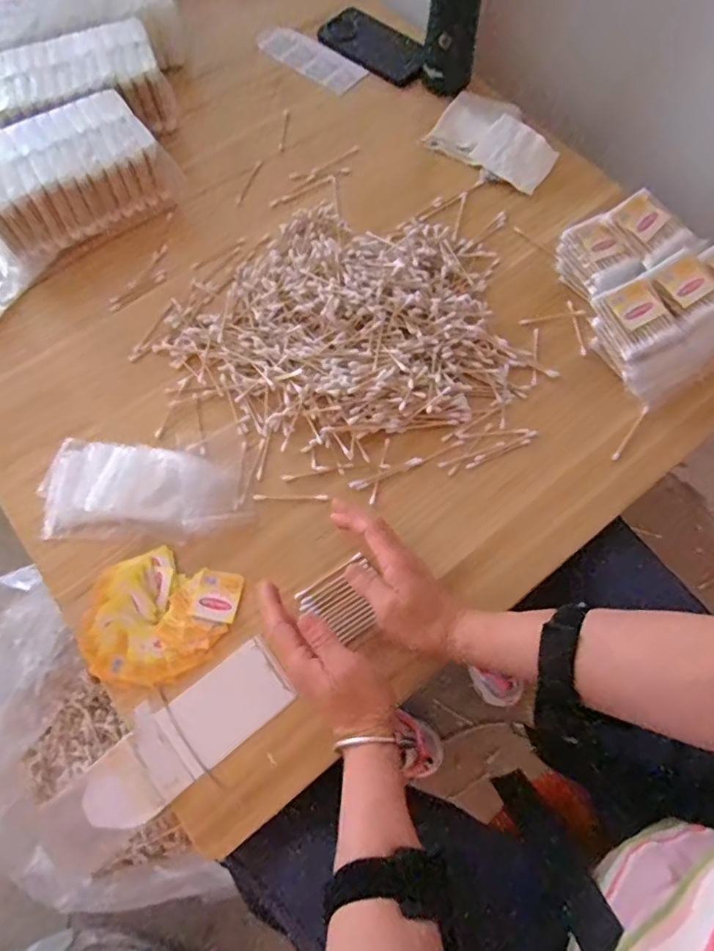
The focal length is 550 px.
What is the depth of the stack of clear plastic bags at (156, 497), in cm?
49.6
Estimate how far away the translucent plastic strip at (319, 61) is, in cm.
70.0
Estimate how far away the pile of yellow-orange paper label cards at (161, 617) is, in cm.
46.4
